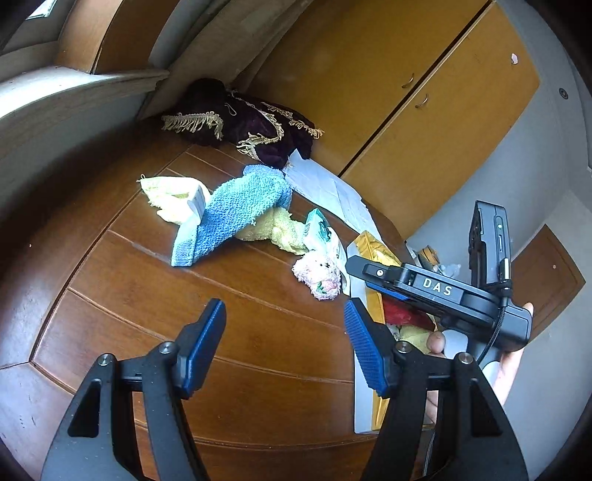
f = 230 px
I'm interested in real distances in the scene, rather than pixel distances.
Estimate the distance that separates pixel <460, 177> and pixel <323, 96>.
Approximately 0.603 metres.

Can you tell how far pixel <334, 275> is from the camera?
Approximately 0.250 metres.

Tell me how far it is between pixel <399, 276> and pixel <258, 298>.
Approximately 0.124 metres.

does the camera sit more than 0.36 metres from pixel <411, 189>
Yes.

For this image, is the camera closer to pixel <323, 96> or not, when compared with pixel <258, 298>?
No.

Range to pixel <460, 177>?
Approximately 0.657 metres.

